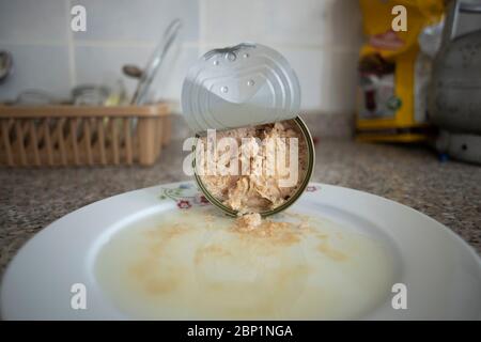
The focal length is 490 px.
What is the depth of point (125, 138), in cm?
46.4
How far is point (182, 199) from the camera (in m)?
0.375
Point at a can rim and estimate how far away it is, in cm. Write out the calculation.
Pixel: (286, 202)
Opposite edges: (207, 200), (314, 158)
Size in pixels = sqrt((314 - 207)**2 + (200 - 158)**2) = 115 px
Actual size ~ 7.8 cm
Distance from the camera = focal length * actual size / size in pixels = 490 * 7.8 / 115 = 33.2 cm
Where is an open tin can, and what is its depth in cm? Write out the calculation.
Pixel: (244, 103)
Opposite edges: (218, 49), (291, 203)
Size in pixels = sqrt((291 - 218)**2 + (203 - 49)**2) = 170 px
Actual size ~ 11.1 cm
Distance from the camera = focal length * actual size / size in pixels = 490 * 11.1 / 170 = 32.0 cm
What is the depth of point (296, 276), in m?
0.274
